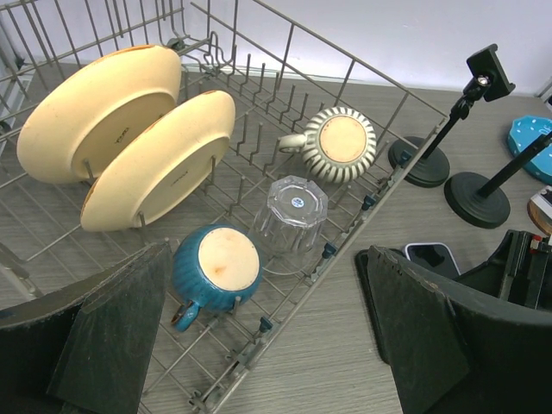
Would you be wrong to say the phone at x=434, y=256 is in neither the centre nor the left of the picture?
no
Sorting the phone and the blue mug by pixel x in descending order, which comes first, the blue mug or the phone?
the phone
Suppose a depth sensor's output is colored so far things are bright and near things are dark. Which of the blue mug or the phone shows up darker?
the blue mug
